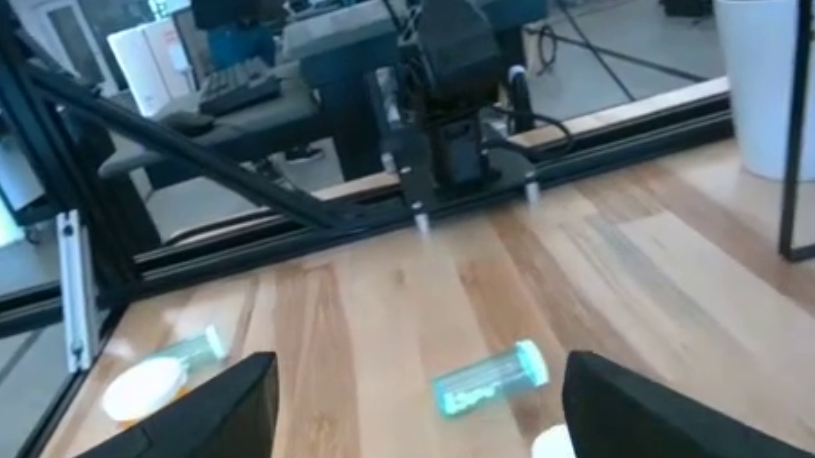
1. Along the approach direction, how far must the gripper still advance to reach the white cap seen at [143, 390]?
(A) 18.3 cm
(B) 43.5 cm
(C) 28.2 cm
A
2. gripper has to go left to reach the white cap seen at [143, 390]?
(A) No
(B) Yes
B
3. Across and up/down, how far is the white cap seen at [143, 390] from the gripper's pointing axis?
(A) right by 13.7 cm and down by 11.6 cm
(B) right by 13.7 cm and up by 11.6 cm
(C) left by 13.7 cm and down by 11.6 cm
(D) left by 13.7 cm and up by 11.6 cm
C
